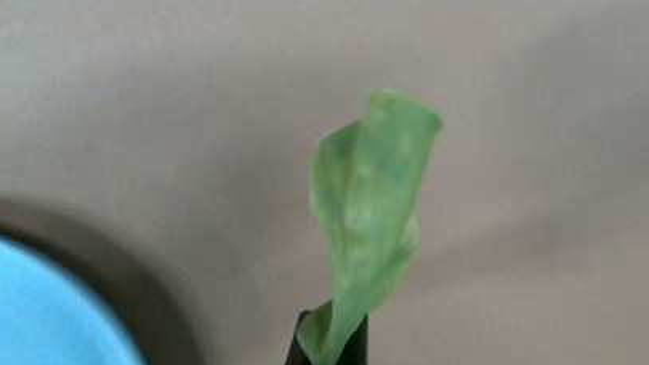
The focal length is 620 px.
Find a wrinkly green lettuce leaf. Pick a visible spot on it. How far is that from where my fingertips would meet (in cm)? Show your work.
Where the fingertips would meet: at (332, 341), depth ≈ 16.4 cm
Wrinkly green lettuce leaf: at (366, 218), depth ≈ 13.7 cm
Forward = object depth - fingertip depth = 13.7 - 16.4 = -2.7 cm
Right of the fingertips ≈ 0.9 cm
Down from the fingertips ≈ -3.7 cm
Distance = √(forward² + right² + down²) = √((-2.7)² + 0.9² + (-3.7)²) = 4.7 cm
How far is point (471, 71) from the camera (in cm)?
26.3
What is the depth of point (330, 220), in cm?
14.2
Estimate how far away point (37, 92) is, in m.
0.266
